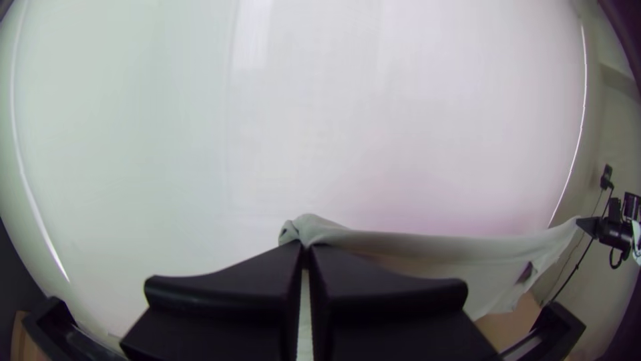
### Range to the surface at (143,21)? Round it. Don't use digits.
nineteen centimetres

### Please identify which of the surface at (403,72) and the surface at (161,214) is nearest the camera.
the surface at (403,72)

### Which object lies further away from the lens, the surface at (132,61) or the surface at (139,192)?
the surface at (139,192)

